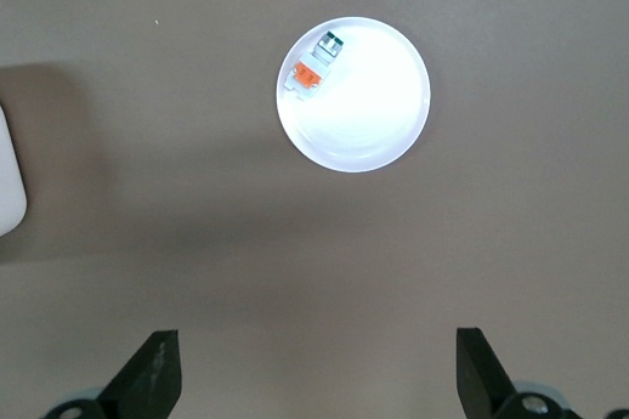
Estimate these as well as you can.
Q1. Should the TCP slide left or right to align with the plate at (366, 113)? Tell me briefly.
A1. Compared with the jaws, the plate at (366, 113) is off to the right.

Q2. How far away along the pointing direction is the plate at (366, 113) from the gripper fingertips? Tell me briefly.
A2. Looking down the gripper's axis, the fingertips are behind the plate at (366, 113) by 429 millimetres.

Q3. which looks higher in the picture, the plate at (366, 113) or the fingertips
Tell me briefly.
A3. The plate at (366, 113) is higher in the picture.

